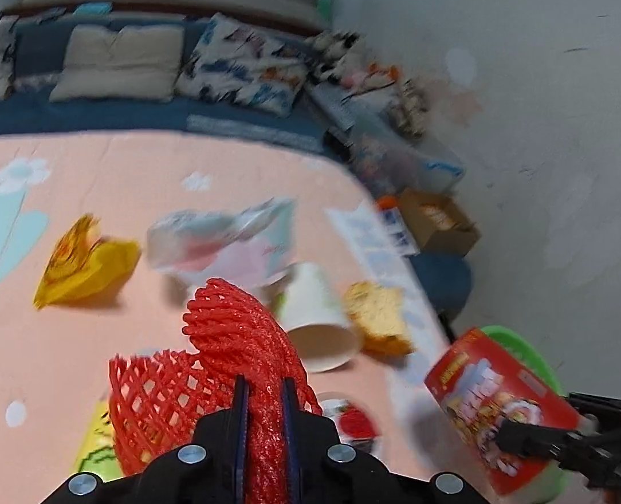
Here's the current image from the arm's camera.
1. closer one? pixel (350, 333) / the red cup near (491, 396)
The red cup near (491, 396).
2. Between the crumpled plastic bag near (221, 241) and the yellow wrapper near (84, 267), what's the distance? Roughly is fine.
119 millimeters.
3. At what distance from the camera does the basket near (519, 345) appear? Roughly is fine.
484 millimeters.
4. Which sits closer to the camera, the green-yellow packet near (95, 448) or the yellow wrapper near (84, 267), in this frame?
The green-yellow packet.
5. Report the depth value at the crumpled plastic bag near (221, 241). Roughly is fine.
289 millimeters.
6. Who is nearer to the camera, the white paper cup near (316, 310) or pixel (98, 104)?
The white paper cup near (316, 310).
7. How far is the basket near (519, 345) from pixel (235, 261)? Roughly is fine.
467 millimeters.
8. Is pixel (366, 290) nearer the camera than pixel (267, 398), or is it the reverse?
Pixel (267, 398).
